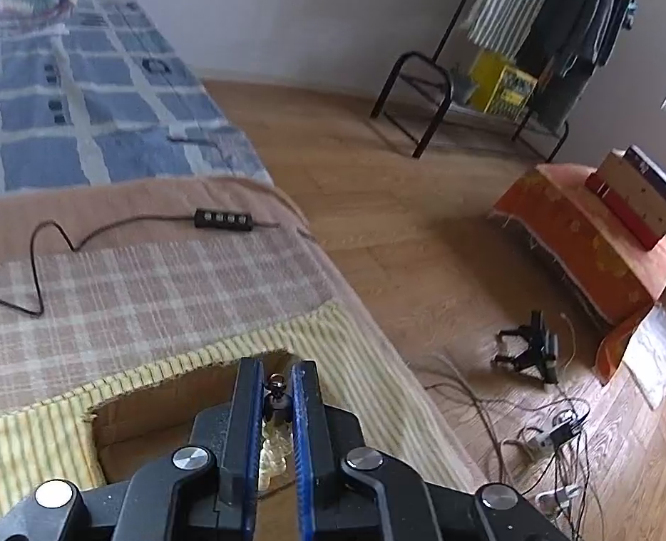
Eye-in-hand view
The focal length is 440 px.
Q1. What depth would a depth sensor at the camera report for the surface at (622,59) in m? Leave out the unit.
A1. 2.13

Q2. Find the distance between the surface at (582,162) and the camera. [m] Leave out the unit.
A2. 2.55

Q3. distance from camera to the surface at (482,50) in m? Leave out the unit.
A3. 1.83

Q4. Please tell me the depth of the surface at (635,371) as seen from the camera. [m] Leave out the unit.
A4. 1.39

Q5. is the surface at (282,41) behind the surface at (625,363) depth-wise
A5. Yep

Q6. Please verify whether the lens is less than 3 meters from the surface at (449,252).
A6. Yep

